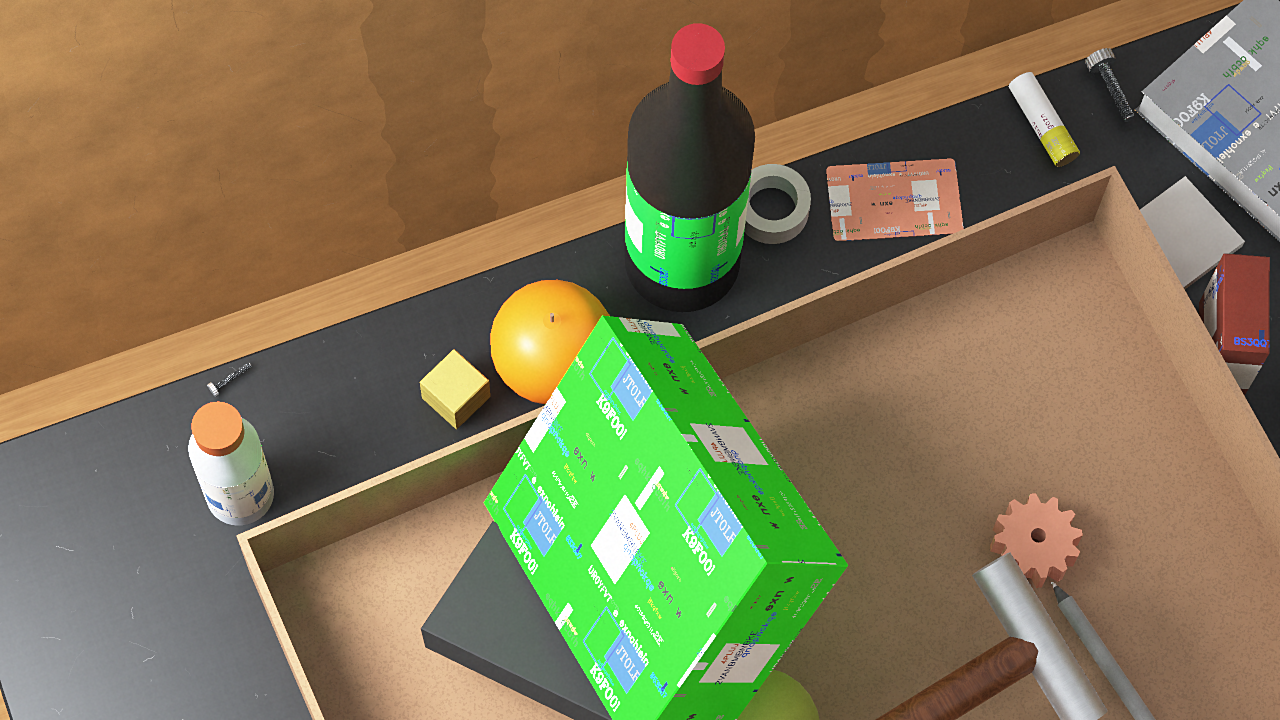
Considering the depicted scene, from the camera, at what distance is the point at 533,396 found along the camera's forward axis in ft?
6.144

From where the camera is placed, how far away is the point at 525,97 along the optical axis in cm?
242.3

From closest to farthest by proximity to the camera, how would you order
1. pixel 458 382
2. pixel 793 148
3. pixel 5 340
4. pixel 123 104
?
pixel 458 382 → pixel 123 104 → pixel 5 340 → pixel 793 148

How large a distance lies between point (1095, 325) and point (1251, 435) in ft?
0.464

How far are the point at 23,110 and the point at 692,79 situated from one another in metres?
0.654

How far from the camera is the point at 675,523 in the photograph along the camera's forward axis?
66.95 inches

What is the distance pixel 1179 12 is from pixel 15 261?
1074 mm

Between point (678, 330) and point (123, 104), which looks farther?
point (123, 104)

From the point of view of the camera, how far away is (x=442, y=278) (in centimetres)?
260.3

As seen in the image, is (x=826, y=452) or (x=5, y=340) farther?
(x=5, y=340)

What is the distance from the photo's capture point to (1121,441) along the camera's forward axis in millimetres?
1906

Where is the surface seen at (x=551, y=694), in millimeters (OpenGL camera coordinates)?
(-52, -198, -1762)

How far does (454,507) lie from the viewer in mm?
1883

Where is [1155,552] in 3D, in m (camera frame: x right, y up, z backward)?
(0.325, -0.121, -1.880)

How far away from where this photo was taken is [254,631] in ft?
6.086

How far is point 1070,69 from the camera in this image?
2005mm

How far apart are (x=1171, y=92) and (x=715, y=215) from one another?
0.359 metres
